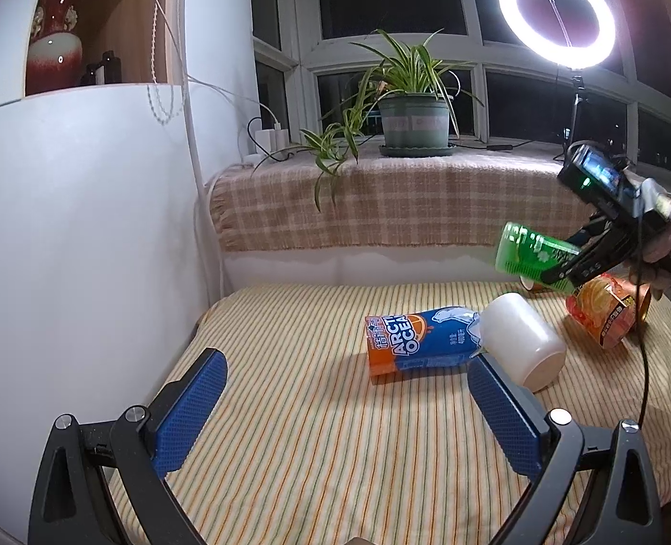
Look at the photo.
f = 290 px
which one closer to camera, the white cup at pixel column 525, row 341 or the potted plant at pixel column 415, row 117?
The white cup

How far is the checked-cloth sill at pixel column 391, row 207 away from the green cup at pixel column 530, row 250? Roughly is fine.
9 in

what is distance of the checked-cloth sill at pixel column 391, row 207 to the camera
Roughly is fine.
17 in

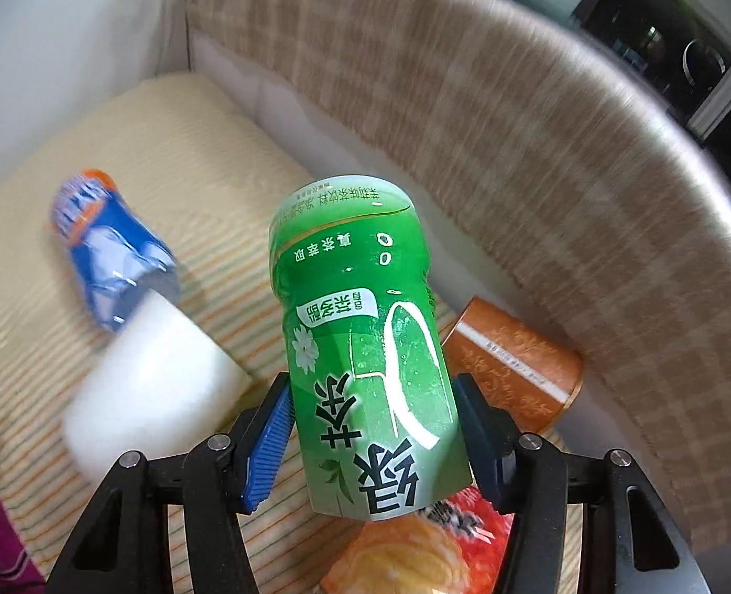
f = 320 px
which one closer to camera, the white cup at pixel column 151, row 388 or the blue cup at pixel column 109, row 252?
The white cup

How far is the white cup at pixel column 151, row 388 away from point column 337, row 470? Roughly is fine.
4 in

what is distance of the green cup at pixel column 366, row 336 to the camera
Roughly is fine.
4 in

